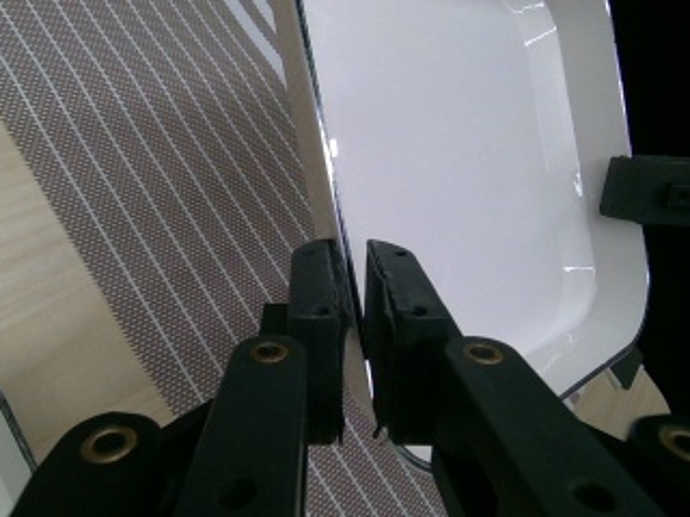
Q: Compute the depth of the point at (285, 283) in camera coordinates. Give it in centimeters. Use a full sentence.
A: As far as I can tell, the point at (285, 283) is 22.4 cm from the camera.
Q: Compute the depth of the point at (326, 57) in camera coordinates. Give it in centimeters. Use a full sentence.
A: As far as I can tell, the point at (326, 57) is 13.5 cm from the camera.
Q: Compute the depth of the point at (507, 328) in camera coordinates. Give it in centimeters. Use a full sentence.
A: As far as I can tell, the point at (507, 328) is 17.8 cm from the camera.
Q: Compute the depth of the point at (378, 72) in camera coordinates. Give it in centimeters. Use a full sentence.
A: As far as I can tell, the point at (378, 72) is 14.8 cm from the camera.
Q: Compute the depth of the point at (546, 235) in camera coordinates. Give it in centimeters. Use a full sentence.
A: As far as I can tell, the point at (546, 235) is 19.0 cm from the camera.
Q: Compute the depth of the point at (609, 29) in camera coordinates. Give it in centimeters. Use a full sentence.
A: As far as I can tell, the point at (609, 29) is 18.3 cm from the camera.
